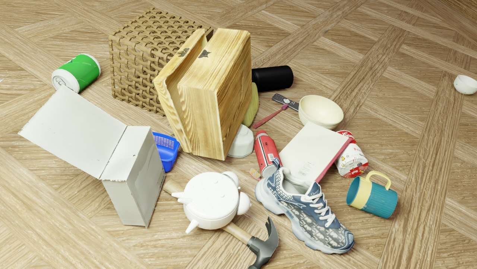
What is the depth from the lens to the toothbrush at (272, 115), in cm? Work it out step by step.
Edges: (253, 127), (288, 105)
True size across the line of sight: about 14.0 cm
Size in the image = sqrt((288 - 253)^2 + (127 - 105)^2) = 41 px
Focal length: about 340 px
Distance = focal length * true size / size in the image = 340 * 14.0 / 41 = 116.1 cm
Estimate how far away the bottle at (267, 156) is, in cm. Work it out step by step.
Edges: (259, 130), (271, 175)
True size across the line of sight: about 13.1 cm
Size in the image = sqrt((271 - 259)^2 + (175 - 130)^2) = 47 px
Distance = focal length * true size / size in the image = 340 * 13.1 / 47 = 94.8 cm
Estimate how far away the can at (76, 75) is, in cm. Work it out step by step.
Edges: (55, 89), (97, 60)
True size across the line of sight: about 15.7 cm
Size in the image = sqrt((97 - 55)^2 + (89 - 60)^2) = 51 px
Distance = focal length * true size / size in the image = 340 * 15.7 / 51 = 104.7 cm
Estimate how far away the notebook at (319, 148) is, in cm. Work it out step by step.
Edges: (330, 129), (293, 176)
True size across the line of sight: about 17.2 cm
Size in the image = sqrt((330 - 293)^2 + (176 - 129)^2) = 60 px
Distance = focal length * true size / size in the image = 340 * 17.2 / 60 = 97.5 cm
